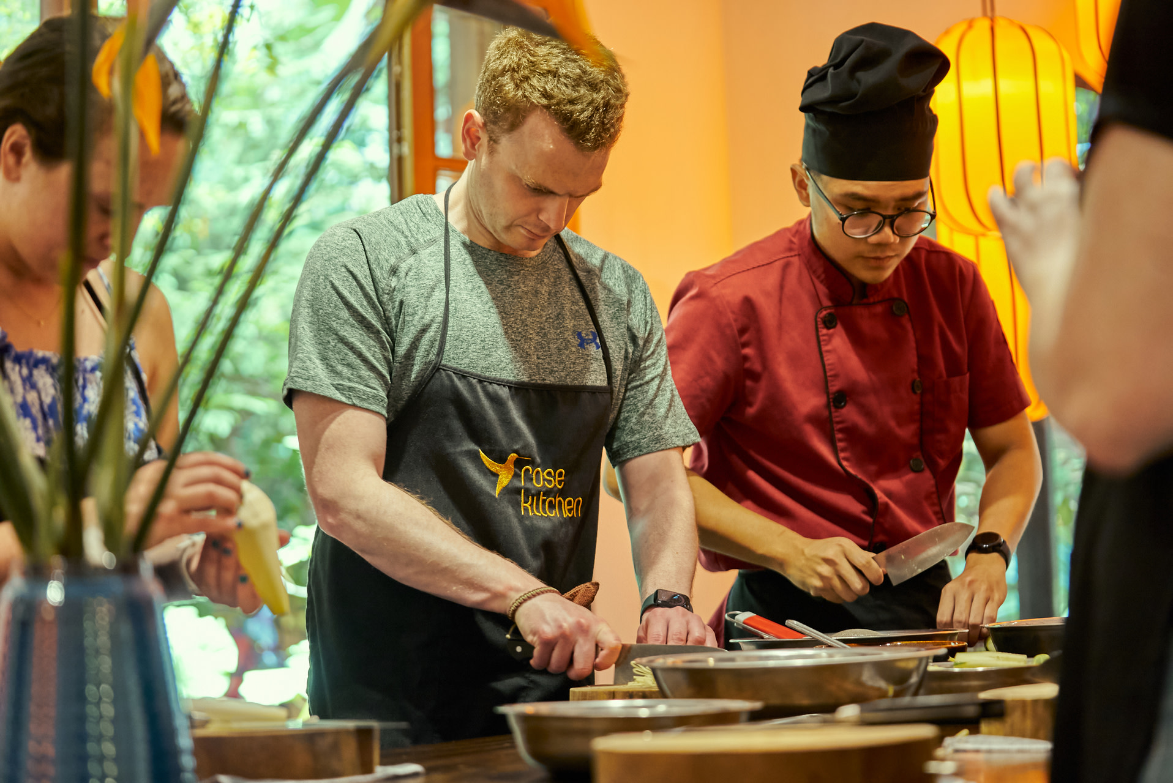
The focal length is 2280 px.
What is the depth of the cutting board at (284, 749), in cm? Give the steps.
Edge pixels: (194, 757), (379, 745)
Physical span: about 17.3 cm
Span in the image = sqrt((379 - 194)^2 + (757 - 745)^2) = 185 px
Depth = focal length * physical span / span in the image = 2280 * 17.3 / 185 = 213.2 cm
